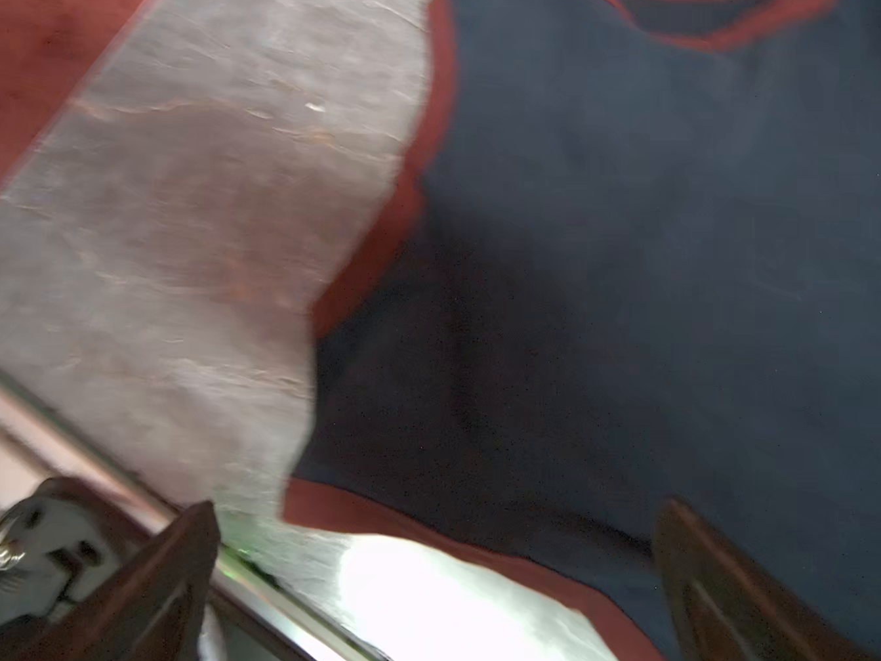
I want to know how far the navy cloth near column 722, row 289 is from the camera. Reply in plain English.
It's about 23.2 centimeters away.
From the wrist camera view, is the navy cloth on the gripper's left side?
Nope
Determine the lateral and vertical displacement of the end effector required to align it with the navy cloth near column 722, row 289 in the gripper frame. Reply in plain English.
It's 15.3 centimeters to the right and 2.5 centimeters down in the gripper's frame.
